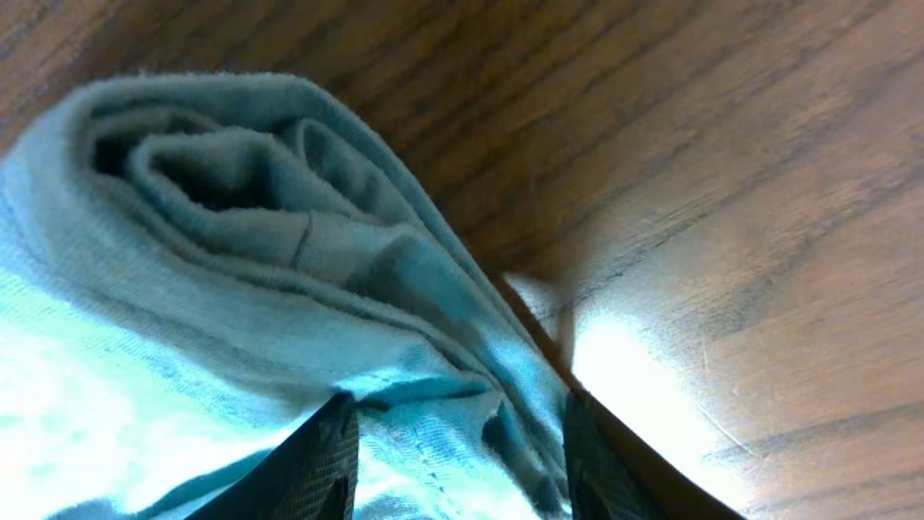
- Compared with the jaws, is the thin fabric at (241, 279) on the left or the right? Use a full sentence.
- With respect to the fingers, the thin fabric at (241, 279) is located on the left.
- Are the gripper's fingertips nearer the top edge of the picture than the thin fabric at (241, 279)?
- No.
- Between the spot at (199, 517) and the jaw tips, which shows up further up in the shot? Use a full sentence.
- In the shot, the jaw tips appear further up.
